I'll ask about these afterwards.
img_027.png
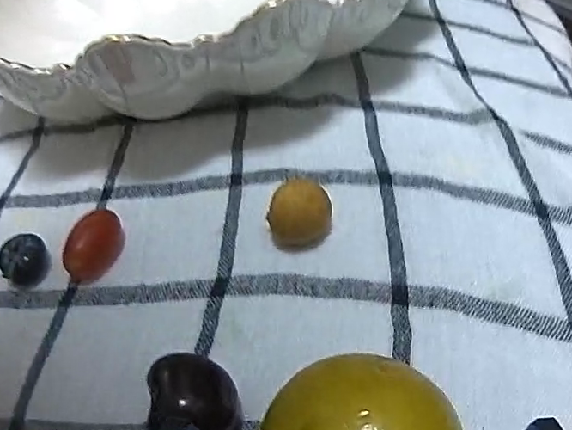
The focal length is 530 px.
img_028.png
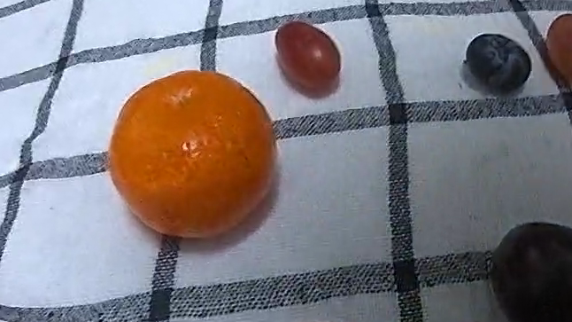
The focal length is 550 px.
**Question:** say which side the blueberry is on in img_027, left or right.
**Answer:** left

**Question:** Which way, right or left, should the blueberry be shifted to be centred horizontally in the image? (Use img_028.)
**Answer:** left

